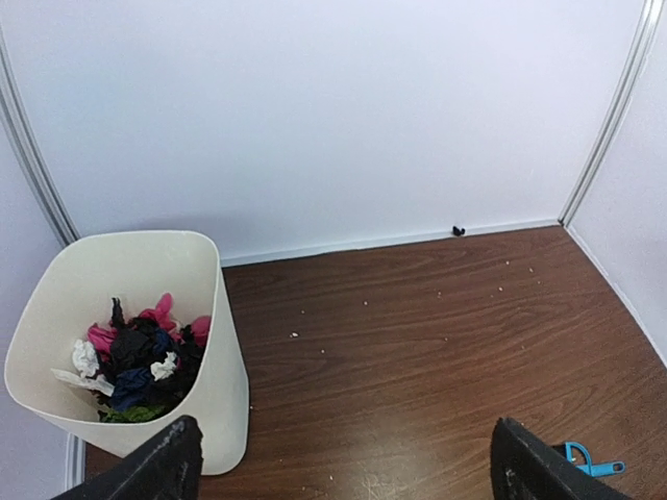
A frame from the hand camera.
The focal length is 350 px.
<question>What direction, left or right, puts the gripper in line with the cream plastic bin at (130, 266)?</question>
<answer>That's left.</answer>
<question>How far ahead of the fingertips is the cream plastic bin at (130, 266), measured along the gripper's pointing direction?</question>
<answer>The cream plastic bin at (130, 266) is 25.9 cm ahead.</answer>
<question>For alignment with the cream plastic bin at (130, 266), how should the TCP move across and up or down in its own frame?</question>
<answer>The in-plane displacement from the gripper axis to the cream plastic bin at (130, 266) amounts to 25.0 cm left and 6.7 cm down.</answer>
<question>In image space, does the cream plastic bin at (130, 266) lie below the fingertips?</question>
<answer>No.</answer>
